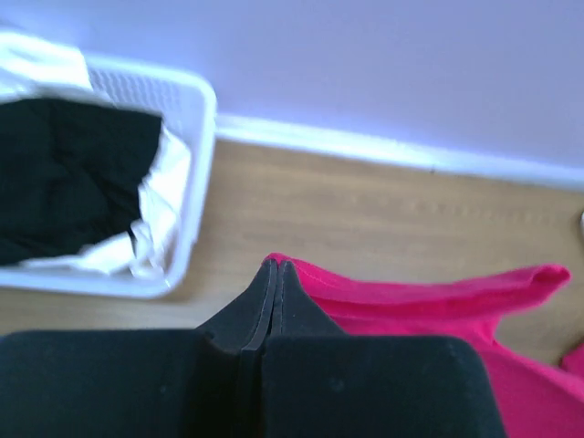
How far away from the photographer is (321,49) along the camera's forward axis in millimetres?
396

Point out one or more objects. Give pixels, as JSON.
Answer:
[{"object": "red hem", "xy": [430, 297]}]

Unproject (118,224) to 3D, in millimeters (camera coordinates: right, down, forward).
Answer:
(-208, 2, 419)

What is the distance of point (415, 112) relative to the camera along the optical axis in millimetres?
492

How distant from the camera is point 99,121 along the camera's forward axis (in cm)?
42.7

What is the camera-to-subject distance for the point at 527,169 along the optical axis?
1.949ft

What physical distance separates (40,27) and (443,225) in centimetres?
57.2

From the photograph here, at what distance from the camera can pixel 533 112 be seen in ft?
1.56

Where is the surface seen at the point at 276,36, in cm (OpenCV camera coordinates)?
(-1.9, -20.1, 38.3)

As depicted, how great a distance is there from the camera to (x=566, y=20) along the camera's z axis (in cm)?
34.3

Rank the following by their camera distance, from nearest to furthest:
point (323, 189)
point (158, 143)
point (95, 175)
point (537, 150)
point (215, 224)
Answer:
point (95, 175)
point (158, 143)
point (215, 224)
point (323, 189)
point (537, 150)

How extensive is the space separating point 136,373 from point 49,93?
508 millimetres

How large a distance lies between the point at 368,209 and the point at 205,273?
248 millimetres

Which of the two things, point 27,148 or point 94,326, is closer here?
point 27,148

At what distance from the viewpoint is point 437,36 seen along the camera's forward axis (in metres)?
0.37

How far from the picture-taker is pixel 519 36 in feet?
1.19

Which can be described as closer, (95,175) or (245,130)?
(95,175)

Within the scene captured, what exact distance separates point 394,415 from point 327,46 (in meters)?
0.42
